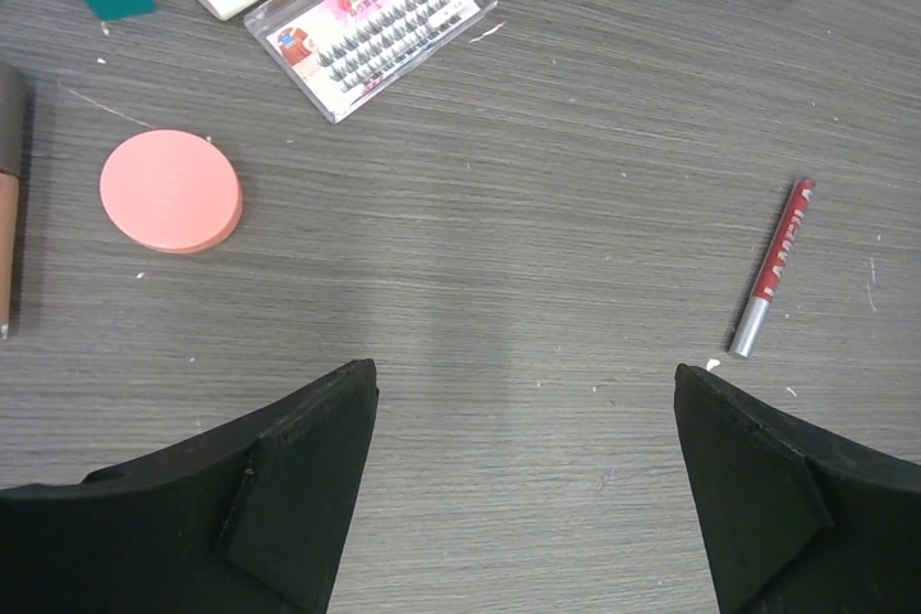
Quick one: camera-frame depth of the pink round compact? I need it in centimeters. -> 24.7 cm
